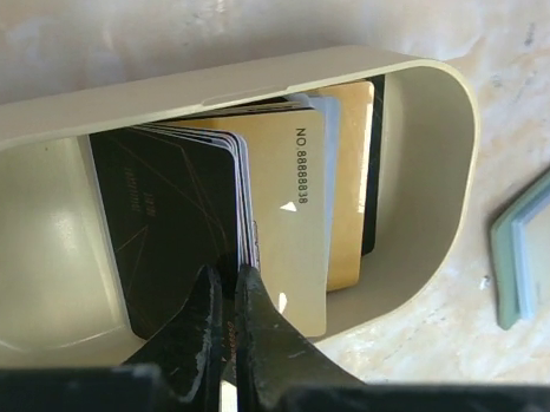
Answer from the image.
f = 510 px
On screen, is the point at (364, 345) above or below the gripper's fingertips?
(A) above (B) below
B
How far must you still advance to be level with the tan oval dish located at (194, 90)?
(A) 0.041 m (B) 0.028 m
A
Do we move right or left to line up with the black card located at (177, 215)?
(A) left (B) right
A
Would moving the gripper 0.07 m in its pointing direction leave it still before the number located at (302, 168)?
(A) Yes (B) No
B
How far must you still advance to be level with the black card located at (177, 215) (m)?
0.015 m
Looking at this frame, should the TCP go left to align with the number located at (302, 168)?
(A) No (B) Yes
A
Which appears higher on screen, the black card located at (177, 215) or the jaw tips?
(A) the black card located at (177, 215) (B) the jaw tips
A
